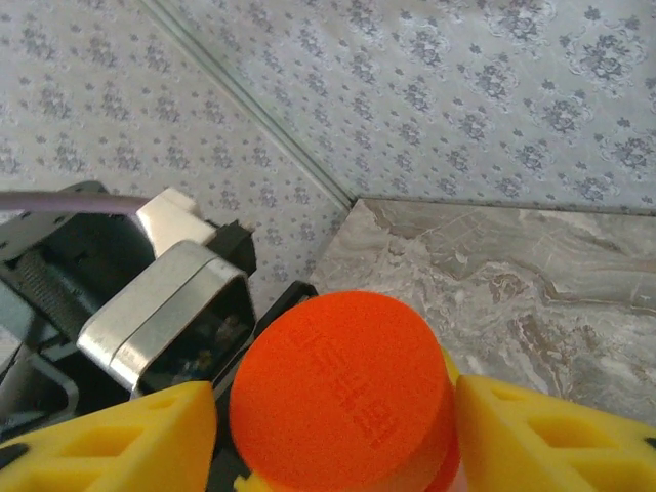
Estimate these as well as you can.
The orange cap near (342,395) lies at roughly 83 millimeters from the camera.
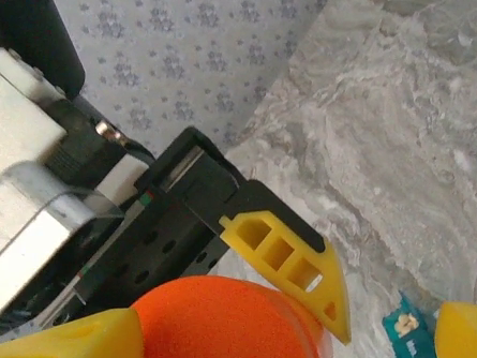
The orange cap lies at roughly 88 millimeters from the camera.
